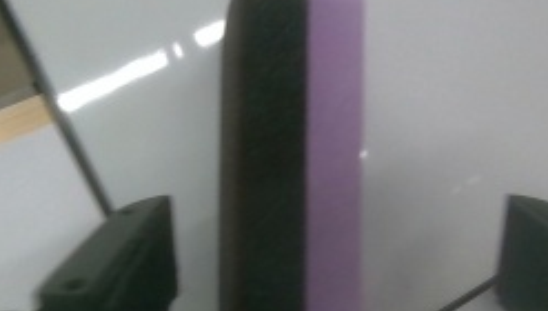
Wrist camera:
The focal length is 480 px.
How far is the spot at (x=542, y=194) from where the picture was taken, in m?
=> About 0.173m.
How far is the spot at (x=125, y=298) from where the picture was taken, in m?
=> About 0.072m.
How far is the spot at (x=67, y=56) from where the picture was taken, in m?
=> About 0.143m.
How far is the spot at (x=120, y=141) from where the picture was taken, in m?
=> About 0.144m.
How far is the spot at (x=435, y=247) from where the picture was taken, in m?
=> About 0.162m.
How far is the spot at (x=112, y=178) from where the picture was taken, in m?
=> About 0.143m.
